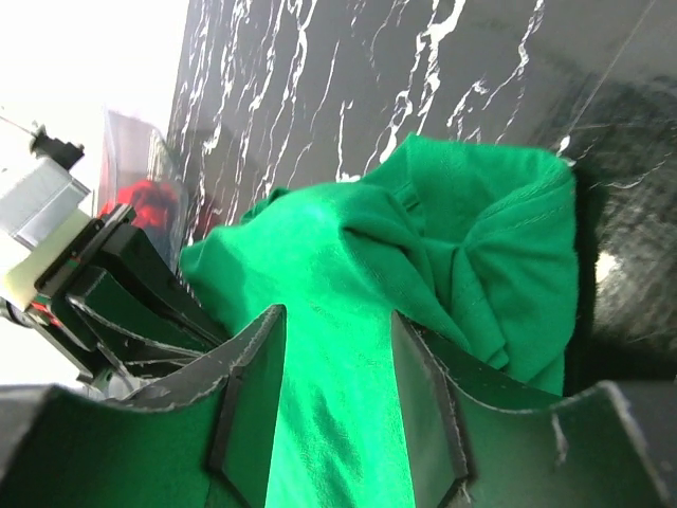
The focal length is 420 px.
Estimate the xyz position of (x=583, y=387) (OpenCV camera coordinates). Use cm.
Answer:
(7.1, 3.8, 12.1)

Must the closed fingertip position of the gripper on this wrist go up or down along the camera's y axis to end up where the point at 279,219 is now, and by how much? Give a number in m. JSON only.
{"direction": "up", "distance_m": 0.036}

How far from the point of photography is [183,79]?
56.5 cm

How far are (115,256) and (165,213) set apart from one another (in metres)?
0.353

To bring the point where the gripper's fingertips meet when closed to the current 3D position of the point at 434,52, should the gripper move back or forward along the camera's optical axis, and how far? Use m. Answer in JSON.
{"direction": "forward", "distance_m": 0.026}

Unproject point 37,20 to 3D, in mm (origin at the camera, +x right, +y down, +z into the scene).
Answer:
(-403, -314, 542)

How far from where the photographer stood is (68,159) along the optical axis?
182mm

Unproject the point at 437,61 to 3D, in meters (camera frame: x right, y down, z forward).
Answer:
(0.040, -0.083, 0.174)

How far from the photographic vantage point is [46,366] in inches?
33.73

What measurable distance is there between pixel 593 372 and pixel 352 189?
0.094 meters

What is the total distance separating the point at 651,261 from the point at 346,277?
0.298 feet

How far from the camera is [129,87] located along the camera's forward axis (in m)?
0.633

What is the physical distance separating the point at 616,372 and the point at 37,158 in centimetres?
22.5

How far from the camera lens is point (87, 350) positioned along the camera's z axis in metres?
0.250

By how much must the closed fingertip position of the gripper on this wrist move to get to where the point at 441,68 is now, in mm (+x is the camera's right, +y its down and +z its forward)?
(43, -99, 22)

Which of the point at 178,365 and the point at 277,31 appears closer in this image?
the point at 178,365

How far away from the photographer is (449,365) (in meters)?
0.089

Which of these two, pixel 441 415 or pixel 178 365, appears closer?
pixel 441 415

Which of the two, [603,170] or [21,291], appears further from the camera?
[21,291]

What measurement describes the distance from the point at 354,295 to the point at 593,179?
0.087m

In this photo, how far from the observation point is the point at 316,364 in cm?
19.9

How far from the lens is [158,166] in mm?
599

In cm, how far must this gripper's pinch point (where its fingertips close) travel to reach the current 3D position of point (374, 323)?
1.9

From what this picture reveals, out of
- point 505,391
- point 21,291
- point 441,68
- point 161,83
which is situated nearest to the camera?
point 505,391

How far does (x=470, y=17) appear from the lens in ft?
0.524

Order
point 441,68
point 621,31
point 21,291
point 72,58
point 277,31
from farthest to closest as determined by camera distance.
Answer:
point 72,58, point 277,31, point 21,291, point 441,68, point 621,31

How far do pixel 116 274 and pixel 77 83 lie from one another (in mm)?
526
